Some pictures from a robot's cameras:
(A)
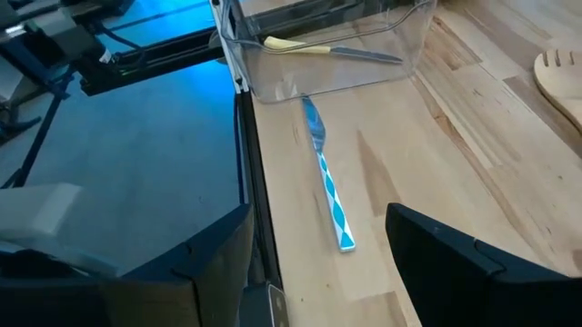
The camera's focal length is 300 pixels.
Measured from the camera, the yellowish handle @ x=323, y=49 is 0.455 m away.
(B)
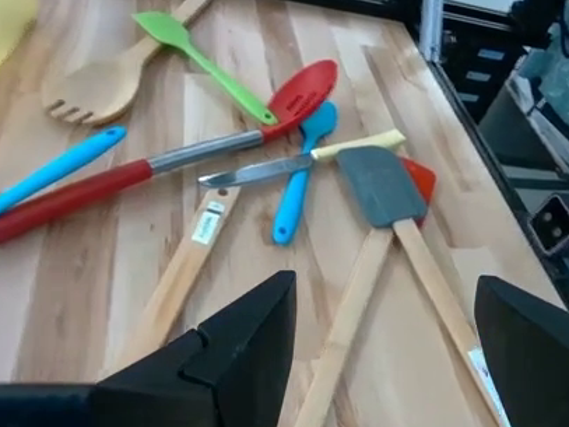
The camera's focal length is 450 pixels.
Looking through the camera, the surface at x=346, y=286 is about 0.342 m away.
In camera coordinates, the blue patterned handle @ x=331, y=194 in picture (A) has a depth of 0.306 m.
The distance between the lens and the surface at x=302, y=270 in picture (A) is 0.276 m.
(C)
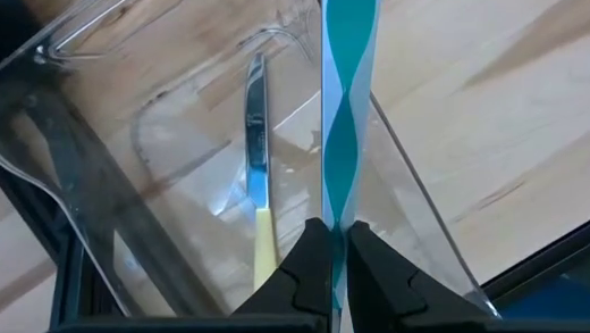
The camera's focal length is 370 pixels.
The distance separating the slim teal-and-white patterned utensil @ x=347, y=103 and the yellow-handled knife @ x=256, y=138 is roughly 0.182 m.
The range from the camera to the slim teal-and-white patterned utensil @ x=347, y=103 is 0.084 m.
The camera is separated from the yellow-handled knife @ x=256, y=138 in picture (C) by 0.262 m.
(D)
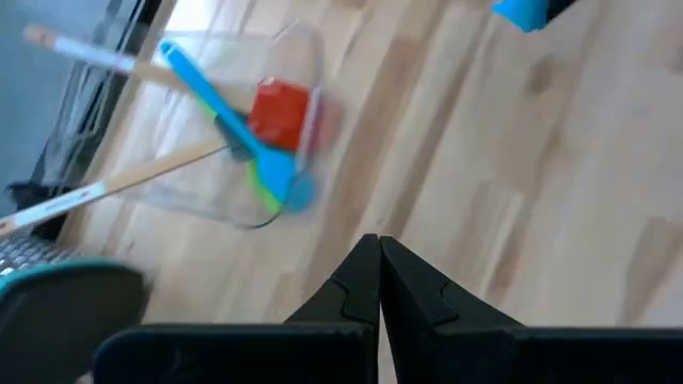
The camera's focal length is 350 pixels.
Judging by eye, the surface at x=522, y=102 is 0.326 m from the camera.
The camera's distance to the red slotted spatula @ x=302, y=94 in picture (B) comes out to 0.446 m.
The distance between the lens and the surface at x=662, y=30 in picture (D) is 0.304 m.
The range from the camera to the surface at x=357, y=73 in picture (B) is 0.555 m.
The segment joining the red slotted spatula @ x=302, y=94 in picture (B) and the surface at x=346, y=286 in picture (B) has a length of 0.202 m.
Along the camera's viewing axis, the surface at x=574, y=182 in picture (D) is 0.306 m out.
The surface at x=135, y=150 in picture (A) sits 1.605 m from the camera.
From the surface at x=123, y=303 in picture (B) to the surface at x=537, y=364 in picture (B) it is 0.276 m.
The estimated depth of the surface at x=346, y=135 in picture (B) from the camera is 0.467 m.
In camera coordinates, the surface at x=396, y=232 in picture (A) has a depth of 0.096 m.
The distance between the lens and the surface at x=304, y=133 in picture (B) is 0.447 m.
